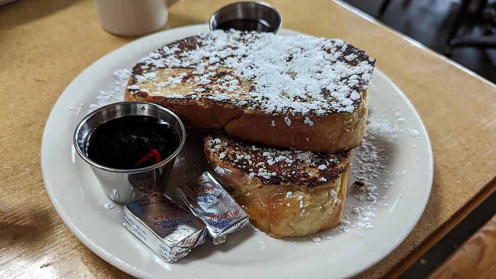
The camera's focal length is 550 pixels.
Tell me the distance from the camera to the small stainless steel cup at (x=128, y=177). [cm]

~27.4 centimeters

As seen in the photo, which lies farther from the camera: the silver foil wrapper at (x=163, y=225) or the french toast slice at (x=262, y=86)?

the french toast slice

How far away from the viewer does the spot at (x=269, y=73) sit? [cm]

~32.2 centimeters

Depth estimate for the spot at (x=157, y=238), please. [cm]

~25.4 centimeters

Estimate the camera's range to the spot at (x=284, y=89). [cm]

~31.0 centimeters

